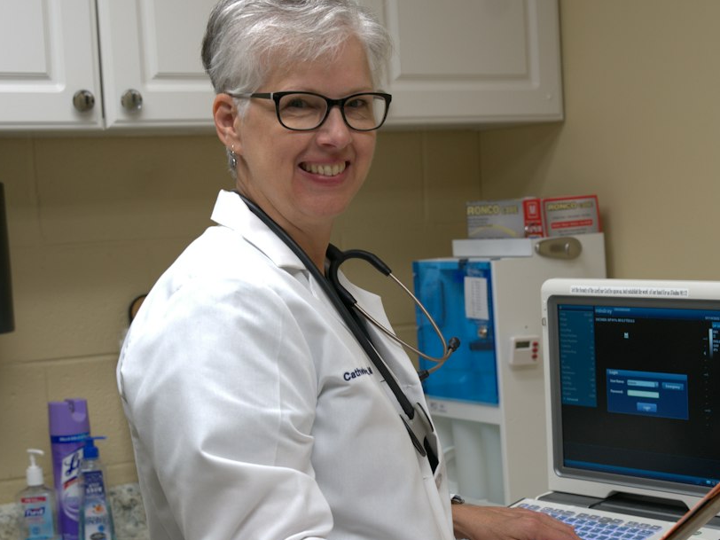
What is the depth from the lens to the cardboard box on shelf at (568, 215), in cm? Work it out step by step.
Edges: (542, 215), (600, 216)
Actual size across the line of sight ≈ 11.7 cm
Size in the image = √((600 − 542)² + (216 − 215)²) = 58 px
Focal length ≈ 1240 px
Depth = focal length × actual size / size in the image = 1240 × 11.7 / 58 = 250.1 cm
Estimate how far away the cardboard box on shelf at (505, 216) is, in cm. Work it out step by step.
Edges: (466, 219), (543, 217)
Actual size across the line of sight ≈ 15.7 cm
Size in the image = √((543 − 466)² + (219 − 217)²) = 77 px
Depth = focal length × actual size / size in the image = 1240 × 15.7 / 77 = 252.8 cm
